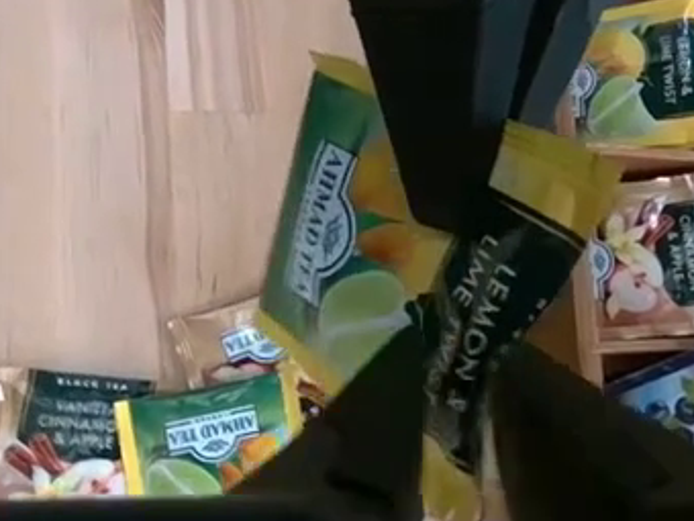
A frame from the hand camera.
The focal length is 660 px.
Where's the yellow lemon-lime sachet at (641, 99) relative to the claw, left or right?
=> right
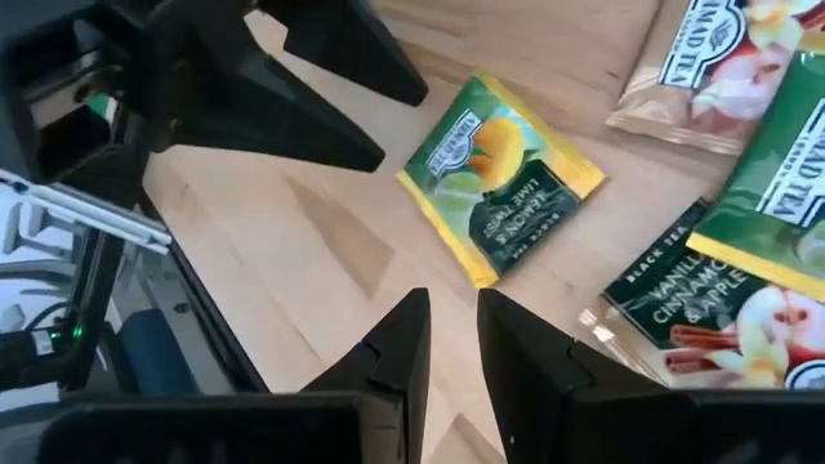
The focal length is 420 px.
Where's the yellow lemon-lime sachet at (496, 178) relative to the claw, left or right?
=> right
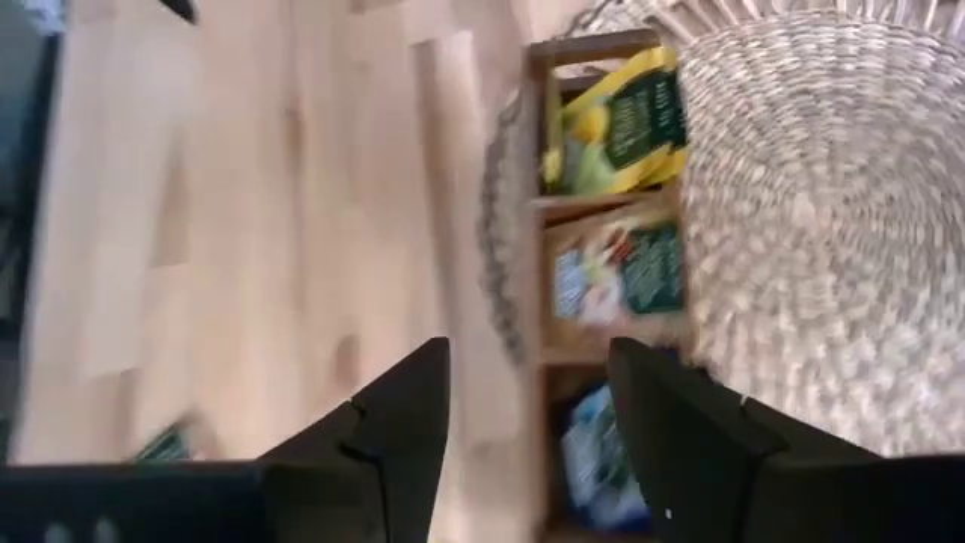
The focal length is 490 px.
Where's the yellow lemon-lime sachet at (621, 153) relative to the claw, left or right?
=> right
